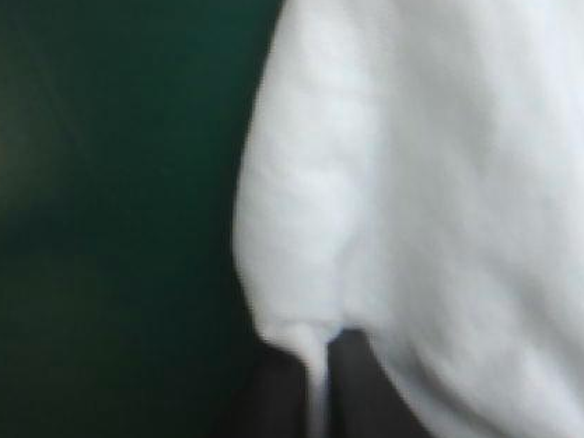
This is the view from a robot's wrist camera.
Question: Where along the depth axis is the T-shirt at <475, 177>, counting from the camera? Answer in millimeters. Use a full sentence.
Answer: The T-shirt at <475, 177> lies at roughly 102 millimeters from the camera.

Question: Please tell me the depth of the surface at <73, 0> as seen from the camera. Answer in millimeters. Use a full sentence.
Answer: Along the camera's viewing axis, the surface at <73, 0> is 101 millimeters out.

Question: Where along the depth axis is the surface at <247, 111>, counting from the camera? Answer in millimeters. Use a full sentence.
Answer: The distance between the lens and the surface at <247, 111> is 108 millimeters.

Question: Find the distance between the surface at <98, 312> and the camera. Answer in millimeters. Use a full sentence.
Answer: Measured from the camera, the surface at <98, 312> is 122 millimeters away.

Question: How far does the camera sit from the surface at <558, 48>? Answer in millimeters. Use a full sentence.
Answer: Along the camera's viewing axis, the surface at <558, 48> is 97 millimeters out.

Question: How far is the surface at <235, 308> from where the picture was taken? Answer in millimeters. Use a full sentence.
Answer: The distance between the camera and the surface at <235, 308> comes out to 122 millimeters.

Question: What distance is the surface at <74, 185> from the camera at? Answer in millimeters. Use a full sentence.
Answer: The surface at <74, 185> is at a depth of 113 millimeters.

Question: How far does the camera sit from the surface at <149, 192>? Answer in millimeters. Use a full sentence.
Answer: The surface at <149, 192> has a depth from the camera of 113 millimeters.

